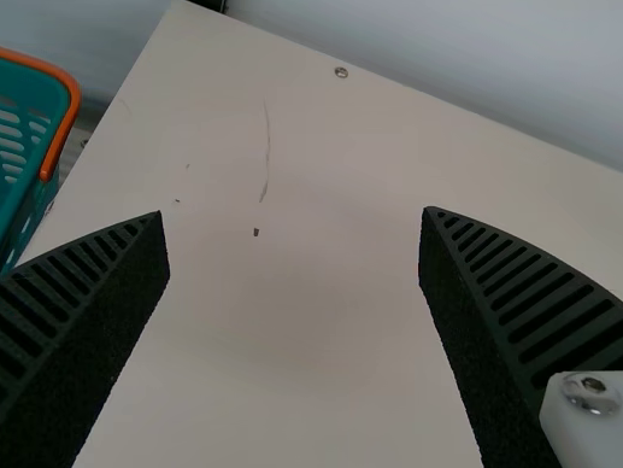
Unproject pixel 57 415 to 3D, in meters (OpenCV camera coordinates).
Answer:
(-0.045, 0.032, 0.086)

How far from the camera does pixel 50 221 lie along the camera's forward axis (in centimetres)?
29.0

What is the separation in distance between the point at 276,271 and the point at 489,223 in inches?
8.29

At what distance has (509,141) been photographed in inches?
19.28

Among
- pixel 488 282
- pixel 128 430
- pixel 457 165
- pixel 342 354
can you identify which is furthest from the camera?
pixel 457 165

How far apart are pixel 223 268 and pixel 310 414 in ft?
0.35

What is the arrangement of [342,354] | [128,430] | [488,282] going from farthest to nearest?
1. [342,354]
2. [128,430]
3. [488,282]

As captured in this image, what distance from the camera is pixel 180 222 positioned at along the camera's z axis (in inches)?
12.58

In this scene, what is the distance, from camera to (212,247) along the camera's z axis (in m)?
0.32

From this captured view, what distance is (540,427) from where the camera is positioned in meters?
0.07

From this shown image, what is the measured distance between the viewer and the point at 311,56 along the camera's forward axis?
0.45 m

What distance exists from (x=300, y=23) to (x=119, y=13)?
0.20 metres

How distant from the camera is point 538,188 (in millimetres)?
467

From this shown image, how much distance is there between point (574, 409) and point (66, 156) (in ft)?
1.68

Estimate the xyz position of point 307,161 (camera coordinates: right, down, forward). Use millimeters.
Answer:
(-3, -60, 384)

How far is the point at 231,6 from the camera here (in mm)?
467

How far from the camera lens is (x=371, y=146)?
0.42 metres

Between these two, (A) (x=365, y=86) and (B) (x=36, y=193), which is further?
(A) (x=365, y=86)

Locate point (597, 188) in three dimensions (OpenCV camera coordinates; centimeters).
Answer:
(31.4, -5.0, 50.2)

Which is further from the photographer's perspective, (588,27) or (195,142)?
(588,27)

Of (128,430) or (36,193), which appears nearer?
(128,430)

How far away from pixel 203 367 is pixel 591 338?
0.24 metres

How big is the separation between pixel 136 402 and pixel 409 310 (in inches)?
7.51
